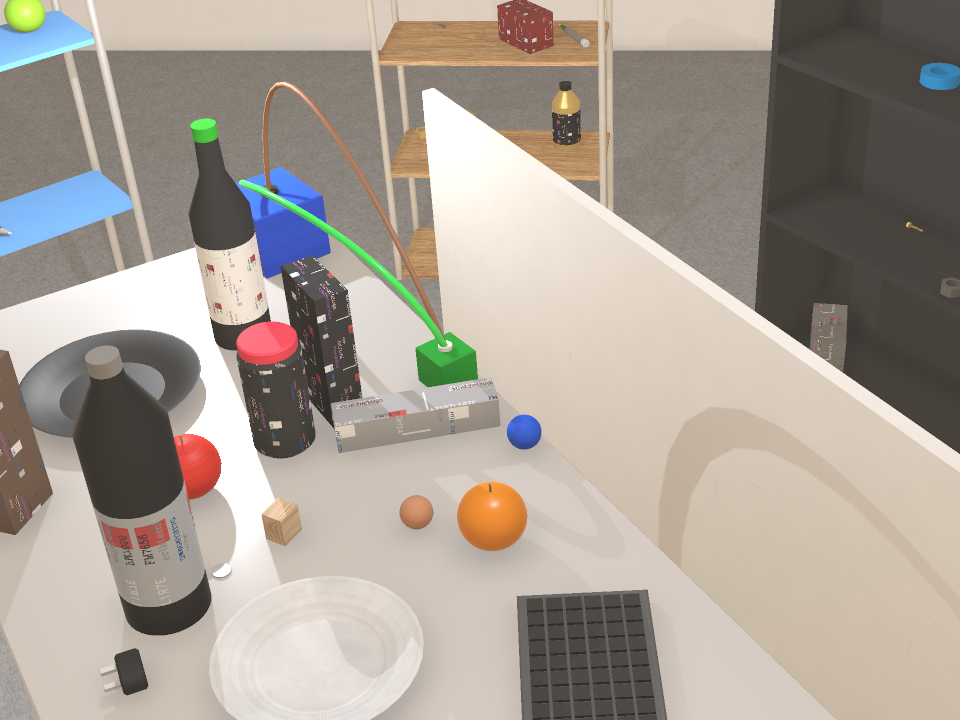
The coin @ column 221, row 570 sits 1.4 metres from the camera.
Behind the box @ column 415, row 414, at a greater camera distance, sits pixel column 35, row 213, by 0.9 metres.
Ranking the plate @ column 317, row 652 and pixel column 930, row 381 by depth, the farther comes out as pixel column 930, row 381.
